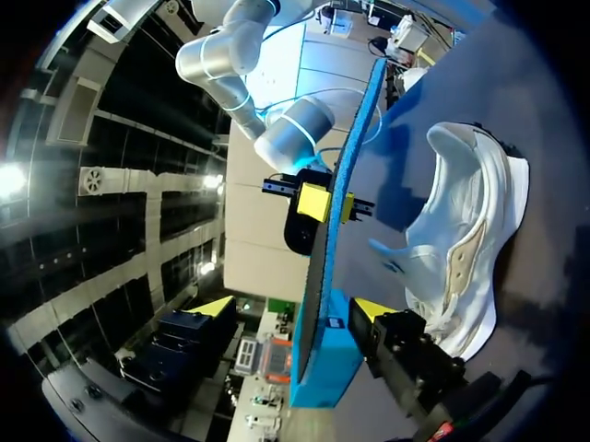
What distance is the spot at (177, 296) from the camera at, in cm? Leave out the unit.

573.3

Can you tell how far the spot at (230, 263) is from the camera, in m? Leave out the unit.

2.673

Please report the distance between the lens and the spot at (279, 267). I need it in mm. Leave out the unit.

2649

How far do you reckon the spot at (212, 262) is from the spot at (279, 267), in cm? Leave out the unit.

541.8

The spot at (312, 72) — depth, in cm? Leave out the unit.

182.7

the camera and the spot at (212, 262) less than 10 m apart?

yes

